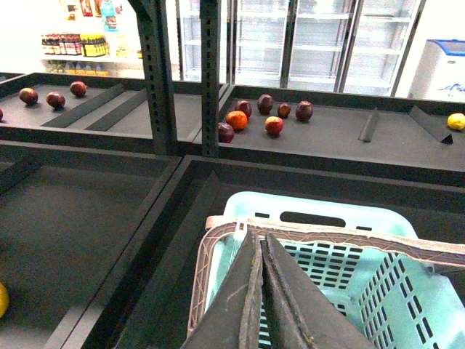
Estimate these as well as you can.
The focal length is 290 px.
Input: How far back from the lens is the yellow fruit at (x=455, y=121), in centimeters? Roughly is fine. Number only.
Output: 129
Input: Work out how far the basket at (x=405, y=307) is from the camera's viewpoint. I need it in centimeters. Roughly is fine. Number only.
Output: 39
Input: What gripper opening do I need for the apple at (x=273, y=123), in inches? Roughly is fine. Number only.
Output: 3
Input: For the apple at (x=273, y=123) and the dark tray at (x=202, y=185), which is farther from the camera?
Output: apple
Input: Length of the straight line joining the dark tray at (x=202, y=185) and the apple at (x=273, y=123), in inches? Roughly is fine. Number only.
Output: 19
